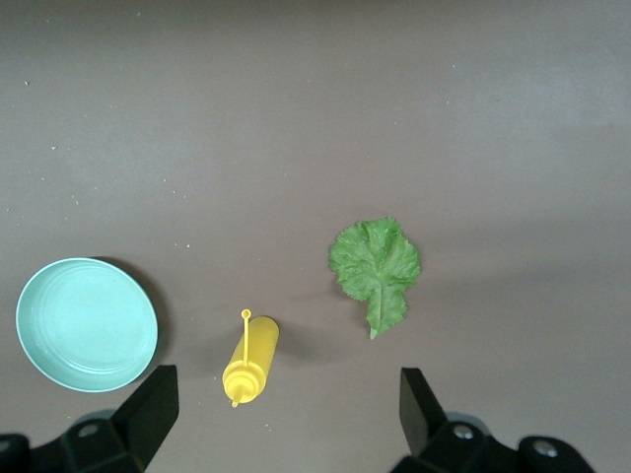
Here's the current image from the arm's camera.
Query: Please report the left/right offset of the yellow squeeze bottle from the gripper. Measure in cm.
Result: 6.2 cm left
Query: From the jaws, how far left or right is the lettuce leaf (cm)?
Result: 9.3 cm right
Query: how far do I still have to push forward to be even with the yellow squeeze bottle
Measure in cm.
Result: 23.0 cm
